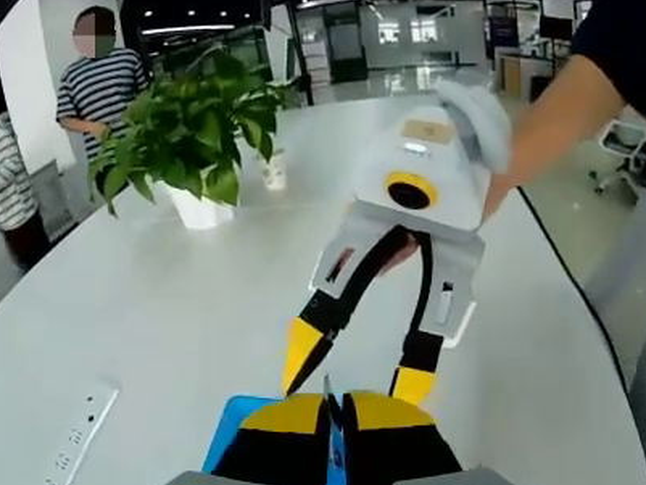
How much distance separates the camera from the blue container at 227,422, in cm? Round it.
Estimated at 25 cm.
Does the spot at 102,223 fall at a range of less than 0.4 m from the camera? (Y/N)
N
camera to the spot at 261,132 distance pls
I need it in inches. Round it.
The camera is 23 in from the spot at 261,132.
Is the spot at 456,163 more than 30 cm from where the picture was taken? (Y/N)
N
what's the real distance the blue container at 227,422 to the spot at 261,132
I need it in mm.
~473 mm
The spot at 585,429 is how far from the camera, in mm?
205 mm, roughly.
